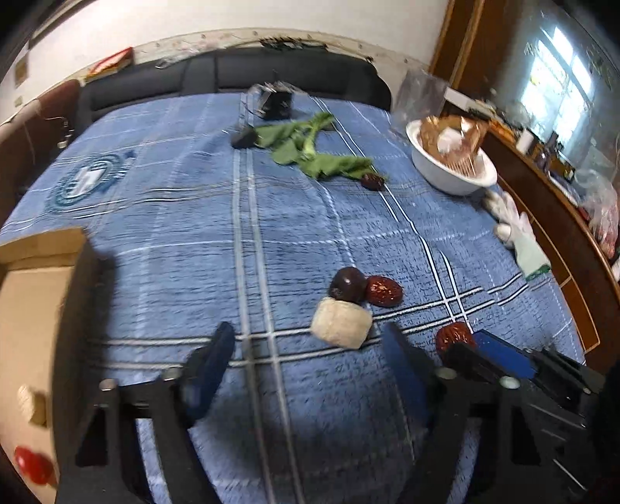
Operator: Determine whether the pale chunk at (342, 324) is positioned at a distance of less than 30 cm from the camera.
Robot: yep
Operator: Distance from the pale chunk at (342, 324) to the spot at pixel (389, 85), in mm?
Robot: 1537 mm
